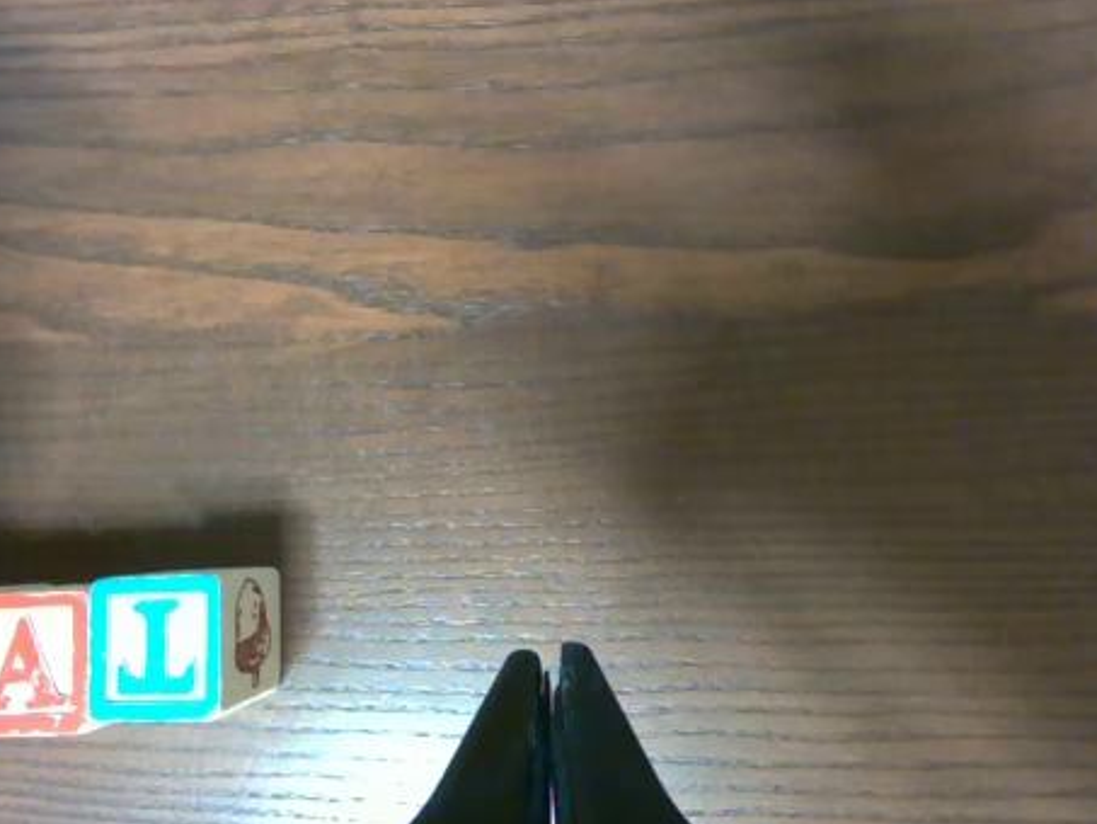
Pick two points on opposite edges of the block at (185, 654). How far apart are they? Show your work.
Real size ≈ 3.0 cm
Edge pixels: (185, 573), (185, 721)
Apparent size = 721 − 573 = 148 px
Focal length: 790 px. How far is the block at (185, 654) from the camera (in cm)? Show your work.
Depth = focal length × real size ÷ apparent size = 790 × 3.0 ÷ 148 = 16.0 cm
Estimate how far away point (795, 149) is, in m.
0.19
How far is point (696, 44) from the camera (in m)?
0.20
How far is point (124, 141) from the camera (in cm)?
21.5
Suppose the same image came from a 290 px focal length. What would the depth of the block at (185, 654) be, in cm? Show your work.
Depth = focal length × real size ÷ apparent size = 290 × 3.0 ÷ 148 = 5.9 cm
